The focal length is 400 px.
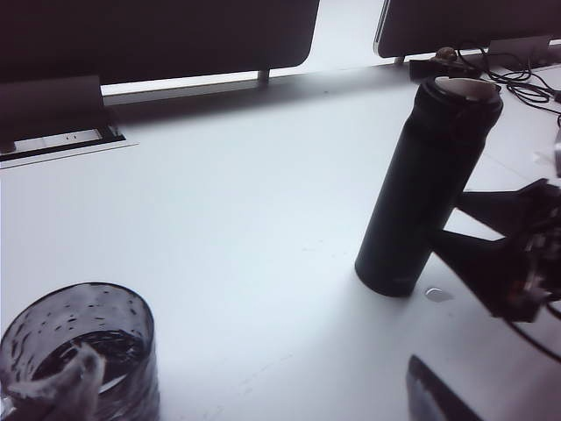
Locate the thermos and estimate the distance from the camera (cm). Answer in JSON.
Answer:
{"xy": [429, 184], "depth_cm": 32.6}

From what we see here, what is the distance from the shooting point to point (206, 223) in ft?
1.450

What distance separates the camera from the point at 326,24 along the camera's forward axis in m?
0.872

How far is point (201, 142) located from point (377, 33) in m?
0.560

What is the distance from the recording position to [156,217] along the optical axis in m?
0.437

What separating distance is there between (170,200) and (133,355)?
22.5 centimetres

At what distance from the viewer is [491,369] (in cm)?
34.8

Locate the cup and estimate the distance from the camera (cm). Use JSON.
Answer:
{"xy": [80, 352], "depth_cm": 25.7}

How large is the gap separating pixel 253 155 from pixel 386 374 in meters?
0.346

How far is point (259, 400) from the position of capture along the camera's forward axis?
11.73 inches

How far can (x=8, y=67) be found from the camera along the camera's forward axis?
0.525 metres

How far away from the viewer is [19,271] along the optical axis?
1.169 feet

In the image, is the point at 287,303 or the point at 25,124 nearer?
the point at 287,303

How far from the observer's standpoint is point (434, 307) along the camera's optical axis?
0.394 metres

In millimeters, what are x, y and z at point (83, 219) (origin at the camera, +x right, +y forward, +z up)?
(-214, 419, -9)

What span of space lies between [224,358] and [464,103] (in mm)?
263

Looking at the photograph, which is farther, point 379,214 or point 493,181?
point 493,181

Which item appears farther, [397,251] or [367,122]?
[367,122]

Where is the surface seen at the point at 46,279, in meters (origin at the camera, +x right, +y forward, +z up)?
(-0.214, 0.354, -0.060)
